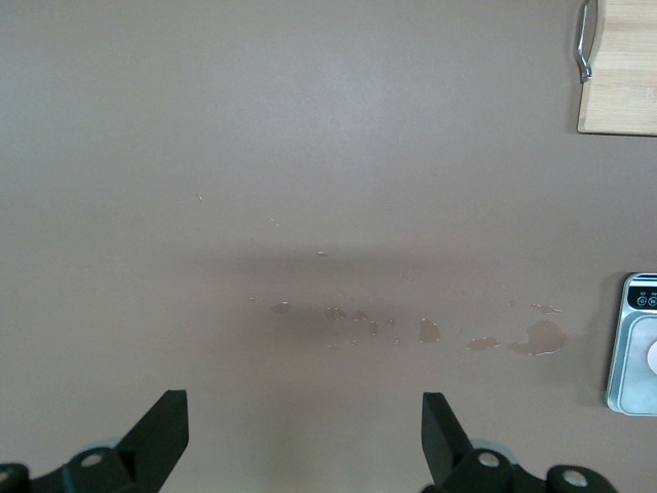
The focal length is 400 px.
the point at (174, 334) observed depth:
56.9 centimetres
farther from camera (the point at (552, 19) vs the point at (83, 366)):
the point at (83, 366)
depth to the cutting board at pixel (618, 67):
47.8 centimetres
